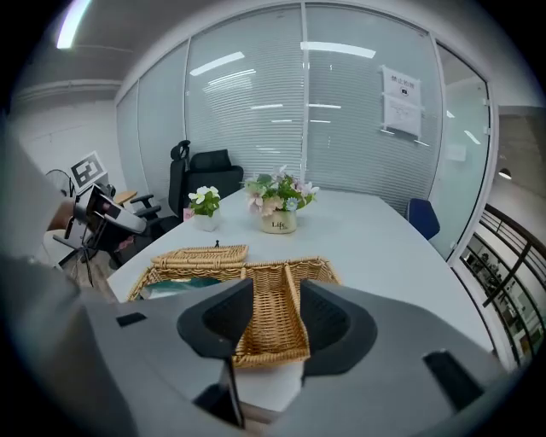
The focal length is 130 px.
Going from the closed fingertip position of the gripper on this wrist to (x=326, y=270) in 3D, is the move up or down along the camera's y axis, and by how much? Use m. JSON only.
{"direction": "down", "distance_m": 0.029}

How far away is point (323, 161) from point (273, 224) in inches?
27.05

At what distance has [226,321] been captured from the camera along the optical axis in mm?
68

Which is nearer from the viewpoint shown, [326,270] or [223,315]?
[223,315]

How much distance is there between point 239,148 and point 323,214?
82.2 centimetres

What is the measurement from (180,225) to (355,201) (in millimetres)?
893

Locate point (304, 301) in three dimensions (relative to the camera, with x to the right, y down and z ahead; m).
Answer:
(0.025, 0.072, 0.096)

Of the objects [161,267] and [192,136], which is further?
[192,136]

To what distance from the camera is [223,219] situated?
49.2 cm

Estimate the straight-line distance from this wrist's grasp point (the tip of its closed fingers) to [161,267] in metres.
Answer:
0.197

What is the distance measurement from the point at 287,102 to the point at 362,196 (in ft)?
2.684

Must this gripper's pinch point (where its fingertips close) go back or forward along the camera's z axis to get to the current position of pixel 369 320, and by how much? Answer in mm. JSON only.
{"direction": "back", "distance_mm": 64}

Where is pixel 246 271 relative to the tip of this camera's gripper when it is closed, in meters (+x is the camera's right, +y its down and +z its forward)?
(-0.036, 0.028, 0.072)

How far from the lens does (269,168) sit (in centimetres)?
94.3

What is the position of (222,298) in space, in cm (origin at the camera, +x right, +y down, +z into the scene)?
(-3.3, 5.0, 6.9)

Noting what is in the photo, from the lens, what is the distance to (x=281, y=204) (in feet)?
1.173

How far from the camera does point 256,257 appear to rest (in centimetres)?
31.6

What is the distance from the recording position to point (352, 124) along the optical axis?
0.667m

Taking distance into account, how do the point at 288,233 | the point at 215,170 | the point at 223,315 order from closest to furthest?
the point at 223,315 → the point at 288,233 → the point at 215,170

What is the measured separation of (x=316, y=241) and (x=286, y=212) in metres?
0.126

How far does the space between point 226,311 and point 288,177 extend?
0.345 meters

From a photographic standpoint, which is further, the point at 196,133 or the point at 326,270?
the point at 196,133

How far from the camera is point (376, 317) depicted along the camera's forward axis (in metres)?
0.042

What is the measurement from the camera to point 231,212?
554mm

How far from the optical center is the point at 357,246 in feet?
1.124

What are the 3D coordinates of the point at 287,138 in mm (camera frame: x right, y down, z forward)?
(81, -545, 820)

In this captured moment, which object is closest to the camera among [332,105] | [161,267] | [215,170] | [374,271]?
[161,267]
